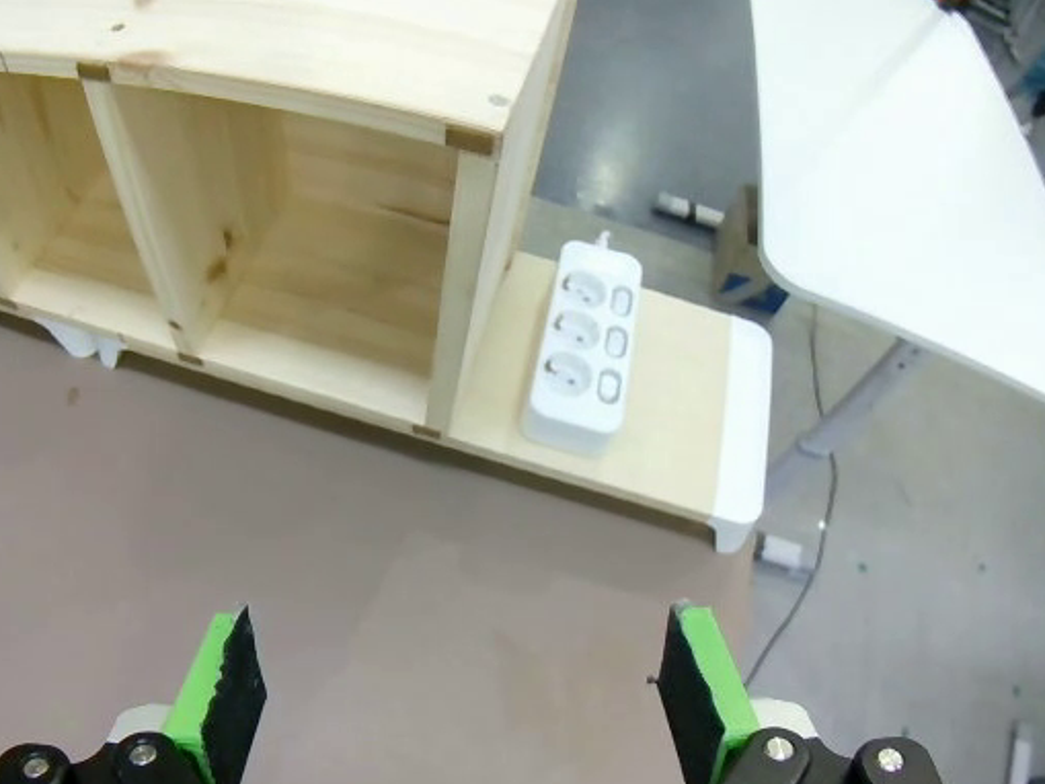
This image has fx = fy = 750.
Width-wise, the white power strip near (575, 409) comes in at 7 cm.
